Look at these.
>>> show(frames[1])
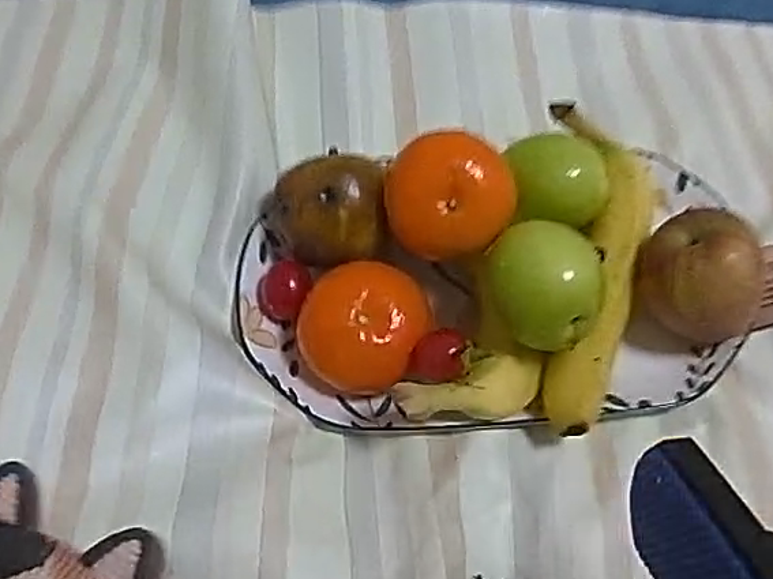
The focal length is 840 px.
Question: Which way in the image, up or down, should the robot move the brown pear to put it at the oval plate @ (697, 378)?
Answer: Down.

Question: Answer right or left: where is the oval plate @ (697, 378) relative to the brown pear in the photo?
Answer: Right.

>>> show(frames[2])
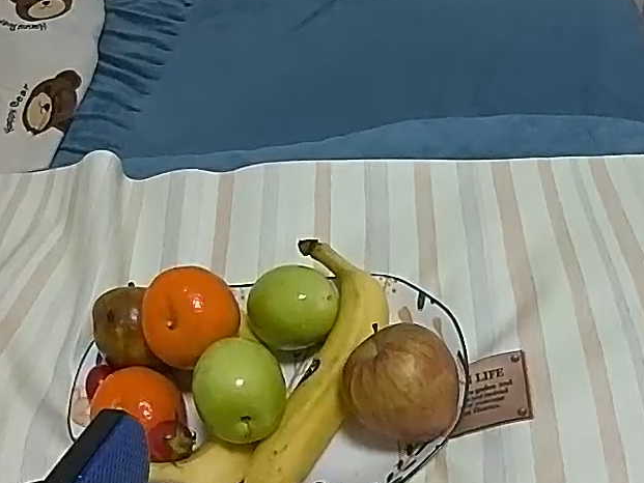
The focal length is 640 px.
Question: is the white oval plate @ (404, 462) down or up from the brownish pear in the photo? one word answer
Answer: Down.

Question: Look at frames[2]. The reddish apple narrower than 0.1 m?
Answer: Yep.

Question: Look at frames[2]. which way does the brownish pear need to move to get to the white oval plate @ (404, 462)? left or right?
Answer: Right.

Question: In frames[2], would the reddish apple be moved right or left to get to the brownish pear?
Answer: Left.

